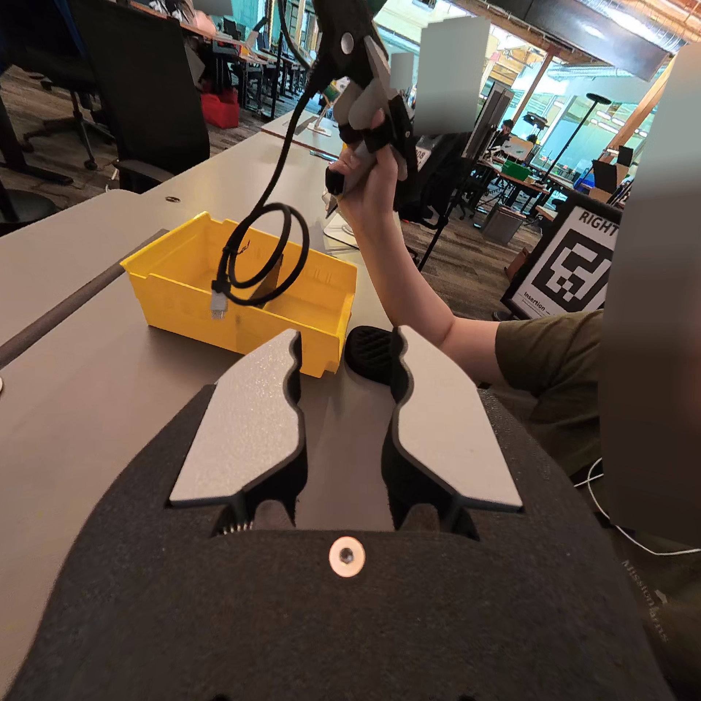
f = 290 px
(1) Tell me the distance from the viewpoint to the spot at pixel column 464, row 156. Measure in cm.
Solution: 158.7
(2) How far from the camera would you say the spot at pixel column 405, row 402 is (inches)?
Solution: 3.4
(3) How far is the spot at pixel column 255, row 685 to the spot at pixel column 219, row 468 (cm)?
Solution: 3.8
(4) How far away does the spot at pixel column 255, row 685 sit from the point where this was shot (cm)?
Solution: 3.7
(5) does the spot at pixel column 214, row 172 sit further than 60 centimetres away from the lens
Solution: yes
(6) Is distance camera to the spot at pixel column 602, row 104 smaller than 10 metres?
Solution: yes
